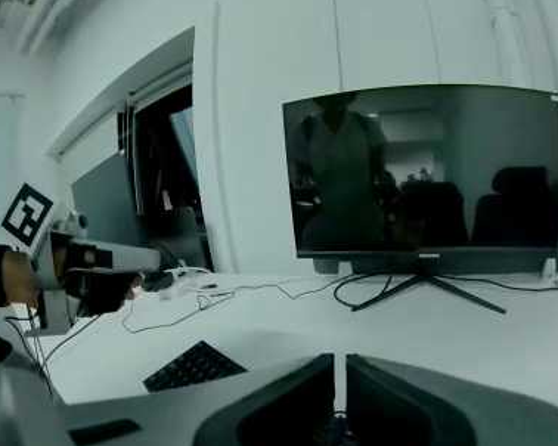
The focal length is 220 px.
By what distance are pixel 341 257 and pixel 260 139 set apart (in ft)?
1.640

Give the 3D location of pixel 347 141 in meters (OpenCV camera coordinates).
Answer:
(0.136, -0.175, 0.441)

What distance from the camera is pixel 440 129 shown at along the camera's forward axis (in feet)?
1.143

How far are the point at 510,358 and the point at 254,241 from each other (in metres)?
0.786

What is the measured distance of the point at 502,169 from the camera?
0.971 feet

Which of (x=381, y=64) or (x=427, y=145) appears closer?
(x=427, y=145)

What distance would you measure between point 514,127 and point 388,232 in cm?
34.9

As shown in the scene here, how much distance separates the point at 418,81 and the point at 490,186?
416mm

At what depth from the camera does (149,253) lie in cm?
24.8

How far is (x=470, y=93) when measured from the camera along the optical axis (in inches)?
12.05

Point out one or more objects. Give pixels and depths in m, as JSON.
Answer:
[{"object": "keyboard", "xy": [192, 364], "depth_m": 0.327}]

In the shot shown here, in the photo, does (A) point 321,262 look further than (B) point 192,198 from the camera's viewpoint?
No

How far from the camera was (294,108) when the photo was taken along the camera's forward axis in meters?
0.483

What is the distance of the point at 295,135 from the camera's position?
1.616 feet

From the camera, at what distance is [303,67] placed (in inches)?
26.40

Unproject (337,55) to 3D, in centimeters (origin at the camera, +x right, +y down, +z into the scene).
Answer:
(15.5, -54.2, 61.9)

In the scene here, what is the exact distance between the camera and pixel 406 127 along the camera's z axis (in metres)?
0.380

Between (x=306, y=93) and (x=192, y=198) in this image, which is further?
(x=192, y=198)
